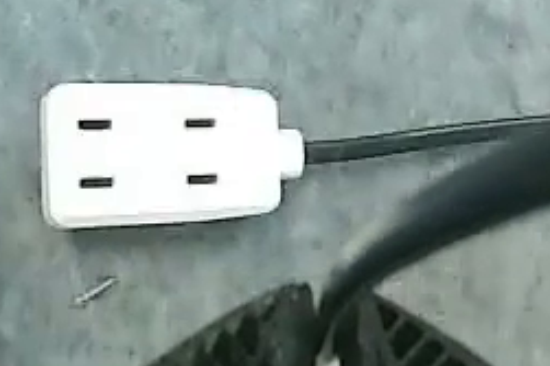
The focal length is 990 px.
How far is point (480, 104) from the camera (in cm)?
26.6
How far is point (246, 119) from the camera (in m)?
0.220
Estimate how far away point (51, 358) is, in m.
0.214
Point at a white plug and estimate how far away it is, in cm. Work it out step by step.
Pixel: (172, 152)
Edges: (42, 156), (303, 156)
Apparent size = 303 - 42 = 261 px
Physical size ≈ 5.7 cm
Distance = focal length * physical size / apparent size = 990 * 5.7 / 261 = 21.6 cm
